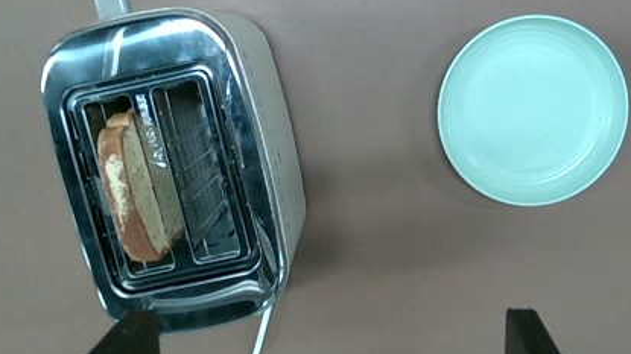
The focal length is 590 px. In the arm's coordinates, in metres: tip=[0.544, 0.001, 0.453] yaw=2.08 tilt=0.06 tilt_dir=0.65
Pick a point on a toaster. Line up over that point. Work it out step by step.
Toaster: at (192, 73)
Going straight down, the gripper lands at: (358, 95)
Error right in the picture: about -0.118 m
Error up in the picture: about 0.044 m
Picture right, in the arm's axes = (cos(yaw), sin(yaw)) = (cos(2.08), sin(2.08)) = (-0.487, 0.873)
Picture up, in the arm's axes = (-sin(yaw), cos(yaw)) = (-0.873, -0.487)
Move = error right * picture right + error up * picture up = -0.118 * (-0.487, 0.873) + 0.044 * (-0.873, -0.487) = (0.019, -0.124) m
Target = tip + move = (0.544, 0.001) + (0.019, -0.124) = (0.563, -0.123) m
Length of the move = sqrt(0.019^2 + (-0.124)^2) = 0.125 m
Lined up to begin with (within 0.02 m)? 0.125 >= 0.02, so no
